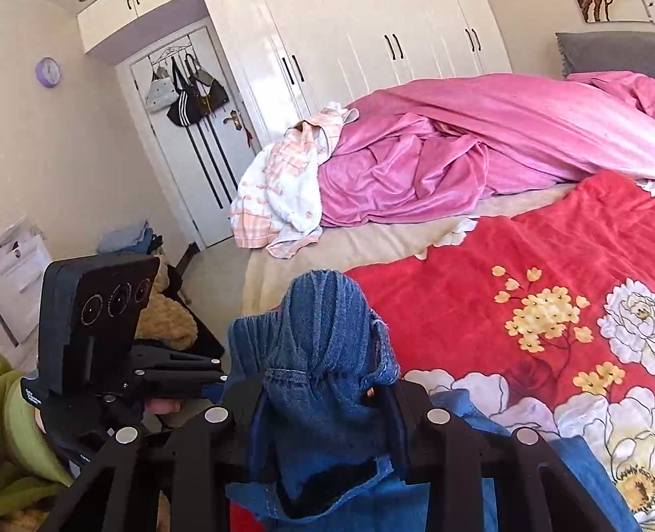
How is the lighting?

The room is brightly and fairly evenly lit.

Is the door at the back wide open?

No, it's shut.

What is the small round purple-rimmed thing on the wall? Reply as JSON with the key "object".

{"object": "clock"}

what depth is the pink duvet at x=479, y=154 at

21.3 inches.

